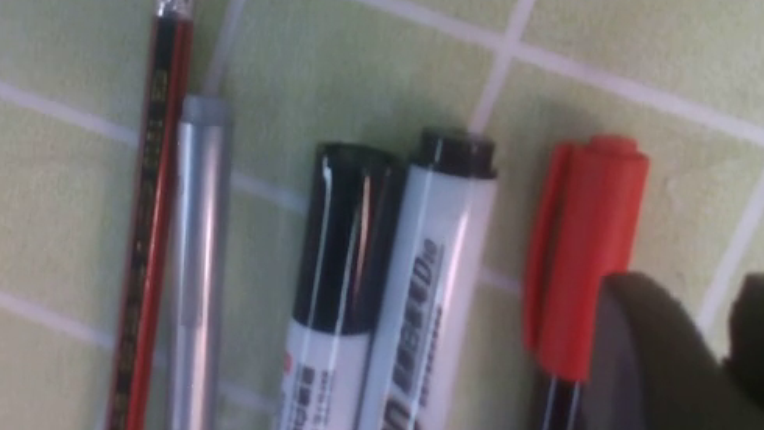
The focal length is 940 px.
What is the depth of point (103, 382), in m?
0.186
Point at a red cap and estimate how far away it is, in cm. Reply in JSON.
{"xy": [594, 189], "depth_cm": 15.3}
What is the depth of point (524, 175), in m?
0.164
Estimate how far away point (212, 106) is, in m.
0.166
